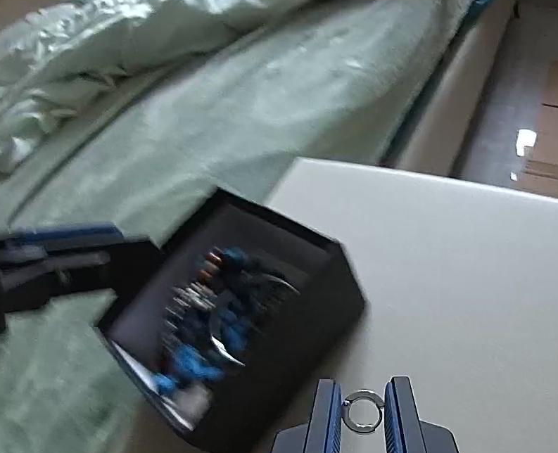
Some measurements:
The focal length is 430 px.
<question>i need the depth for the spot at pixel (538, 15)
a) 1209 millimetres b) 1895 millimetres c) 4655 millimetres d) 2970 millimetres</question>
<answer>a</answer>
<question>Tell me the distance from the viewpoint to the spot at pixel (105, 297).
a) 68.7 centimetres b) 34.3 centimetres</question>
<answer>b</answer>
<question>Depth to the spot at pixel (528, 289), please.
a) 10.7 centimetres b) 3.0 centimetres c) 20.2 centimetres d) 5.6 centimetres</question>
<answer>c</answer>
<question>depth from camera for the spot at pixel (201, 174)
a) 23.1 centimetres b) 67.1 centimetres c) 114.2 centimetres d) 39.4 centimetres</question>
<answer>d</answer>
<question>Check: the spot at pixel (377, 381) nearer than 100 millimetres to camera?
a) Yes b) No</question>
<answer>b</answer>
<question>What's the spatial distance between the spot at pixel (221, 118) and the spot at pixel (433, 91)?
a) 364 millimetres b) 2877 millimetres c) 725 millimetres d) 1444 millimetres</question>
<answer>a</answer>
